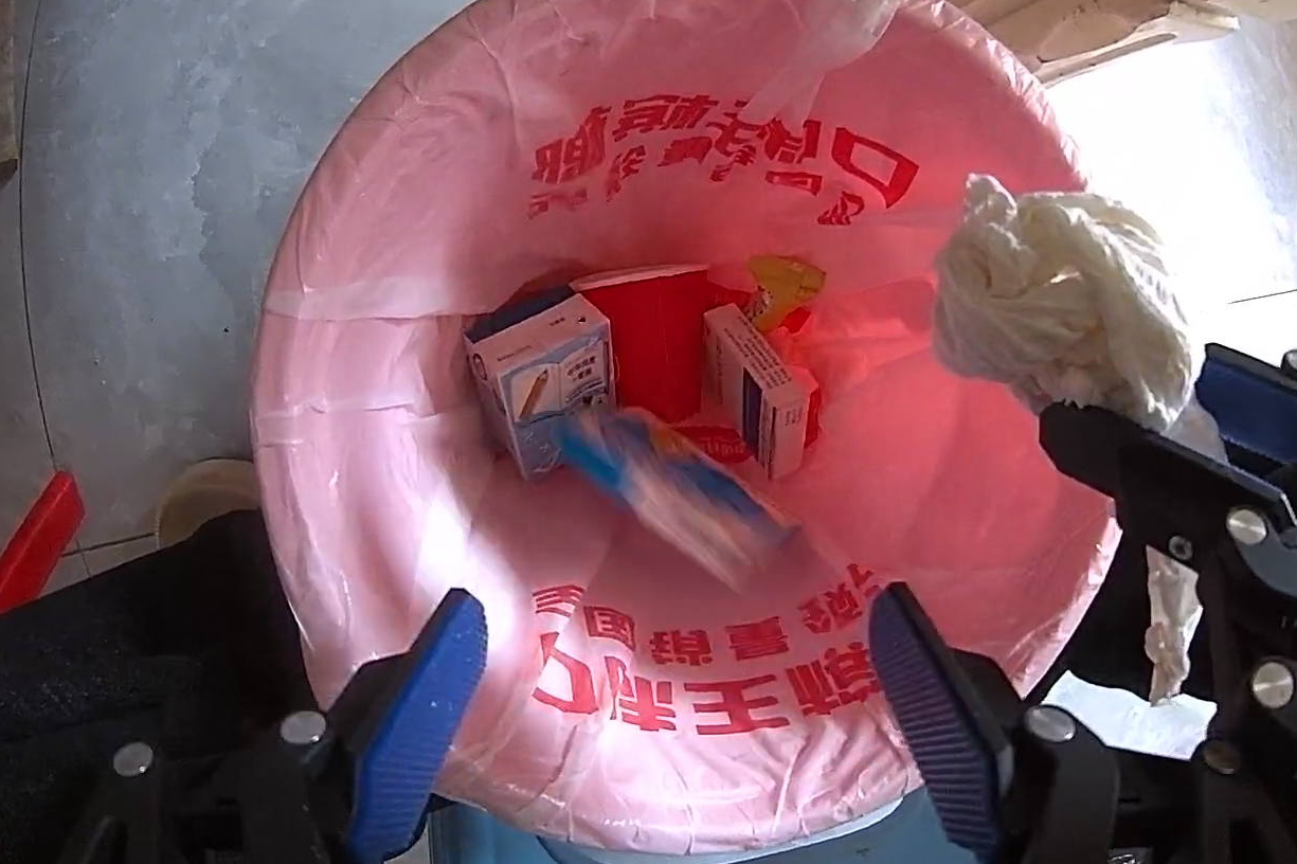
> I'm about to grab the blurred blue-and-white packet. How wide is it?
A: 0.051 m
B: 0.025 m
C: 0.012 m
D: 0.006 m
A
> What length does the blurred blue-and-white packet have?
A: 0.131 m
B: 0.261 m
A
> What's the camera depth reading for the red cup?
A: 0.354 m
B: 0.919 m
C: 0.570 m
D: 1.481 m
A
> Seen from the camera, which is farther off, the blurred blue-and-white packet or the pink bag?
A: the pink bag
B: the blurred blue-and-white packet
B
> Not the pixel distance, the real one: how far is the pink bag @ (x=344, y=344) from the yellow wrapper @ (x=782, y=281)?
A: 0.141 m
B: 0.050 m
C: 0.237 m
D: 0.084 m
C
